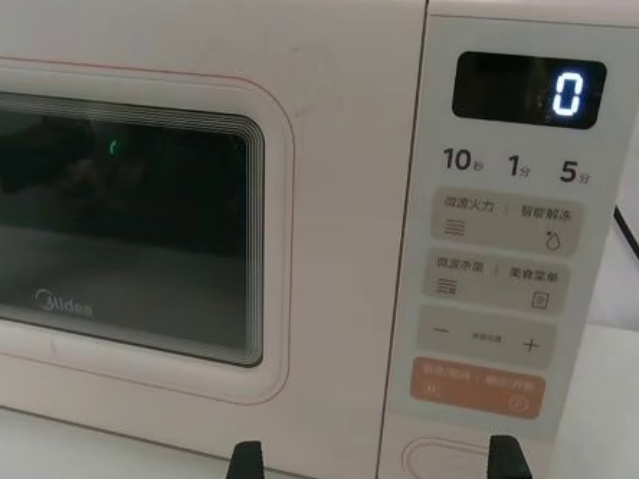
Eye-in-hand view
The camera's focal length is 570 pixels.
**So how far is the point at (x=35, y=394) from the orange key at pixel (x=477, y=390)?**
~25.1 cm

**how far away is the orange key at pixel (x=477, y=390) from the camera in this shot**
~25.4 cm

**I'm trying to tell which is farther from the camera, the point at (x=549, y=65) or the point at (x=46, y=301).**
The point at (x=46, y=301)

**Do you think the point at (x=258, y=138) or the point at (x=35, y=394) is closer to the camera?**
The point at (x=258, y=138)

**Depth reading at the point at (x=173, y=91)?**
~25.0 cm

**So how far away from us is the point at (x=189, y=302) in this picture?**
~28.8 cm

